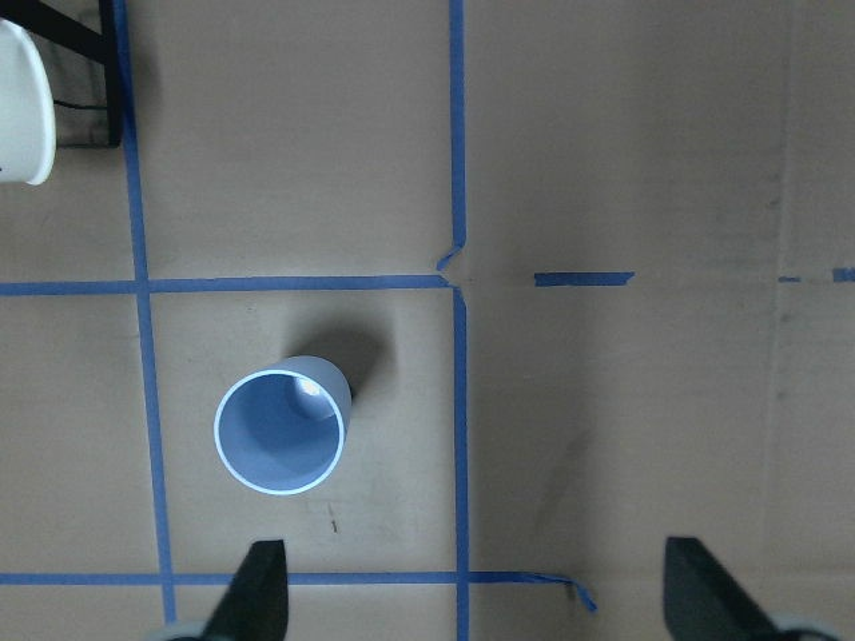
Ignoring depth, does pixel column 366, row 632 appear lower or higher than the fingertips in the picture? lower
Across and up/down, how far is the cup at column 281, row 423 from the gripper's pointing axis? 0.125 m to the left, then 0.050 m down
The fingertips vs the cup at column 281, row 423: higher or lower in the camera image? lower
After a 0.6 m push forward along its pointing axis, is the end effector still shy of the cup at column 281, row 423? nope
